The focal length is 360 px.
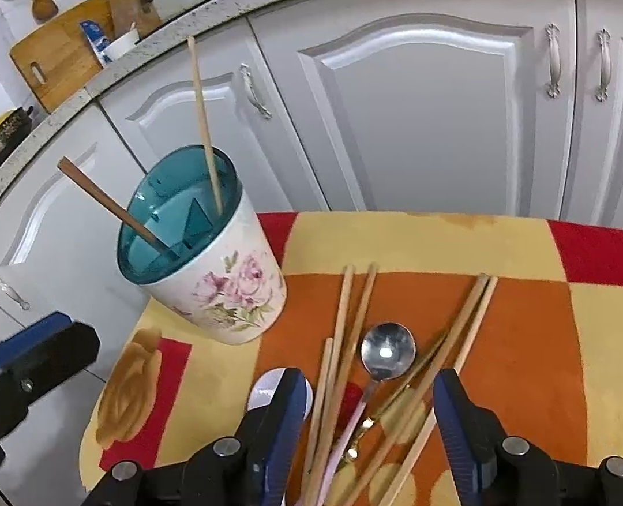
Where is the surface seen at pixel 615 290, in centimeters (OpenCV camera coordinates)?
(23.7, 2.4, 20.4)

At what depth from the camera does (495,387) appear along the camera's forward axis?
20.3cm

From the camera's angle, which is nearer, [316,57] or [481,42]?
[481,42]

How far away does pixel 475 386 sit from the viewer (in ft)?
0.69

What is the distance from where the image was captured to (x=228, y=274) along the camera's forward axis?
0.830 feet

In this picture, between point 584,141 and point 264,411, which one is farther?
point 584,141

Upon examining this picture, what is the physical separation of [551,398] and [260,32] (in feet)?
1.84

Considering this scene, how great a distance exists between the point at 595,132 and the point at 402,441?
1.612 ft

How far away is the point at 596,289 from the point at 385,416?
195 mm

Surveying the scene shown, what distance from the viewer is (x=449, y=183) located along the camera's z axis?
22.04 inches

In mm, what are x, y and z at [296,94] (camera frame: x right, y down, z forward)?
(-30, -252, 530)

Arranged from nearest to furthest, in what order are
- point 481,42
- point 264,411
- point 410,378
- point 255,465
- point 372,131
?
point 255,465 < point 264,411 < point 410,378 < point 481,42 < point 372,131

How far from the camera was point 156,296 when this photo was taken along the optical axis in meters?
0.25

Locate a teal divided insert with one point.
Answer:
(171,205)

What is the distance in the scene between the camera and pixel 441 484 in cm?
17.5

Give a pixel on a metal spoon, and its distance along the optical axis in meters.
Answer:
(387,350), 0.235 meters

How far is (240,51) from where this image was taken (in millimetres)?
490

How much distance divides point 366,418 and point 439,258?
0.15 metres

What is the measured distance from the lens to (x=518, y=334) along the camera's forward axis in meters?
0.22
